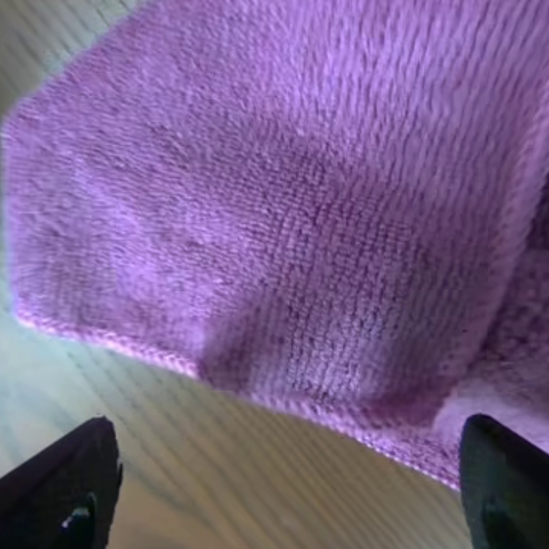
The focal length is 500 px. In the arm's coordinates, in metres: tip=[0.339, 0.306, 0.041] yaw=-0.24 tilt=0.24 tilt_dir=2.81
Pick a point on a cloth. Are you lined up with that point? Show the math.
Cloth: pixel (302, 200)
Going straight down, the gripper lands at: (326, 326)
Offset right in the picture ≈ -0.003 m
Offset up in the picture ≈ 0.041 m
Picture right, in the arm's axes = (cos(yaw), sin(yaw)) = (cos(-0.24), sin(-0.24)) = (0.971, -0.238)
Picture up, in the arm's axes = (-sin(yaw), cos(yaw)) = (0.238, 0.971)
Move = offset right × picture right + offset up × picture up = -0.003 × (0.971, -0.238) + 0.041 × (0.238, 0.971) = (0.007, 0.041) m
Goal = tip + move = (0.339, 0.306) + (0.007, 0.041) = (0.346, 0.347) m
Length of the move = √(0.007² + 0.041²) = 0.042 m
Lined up (within 0.02 m)? 0.042 ≥ 0.02, so no
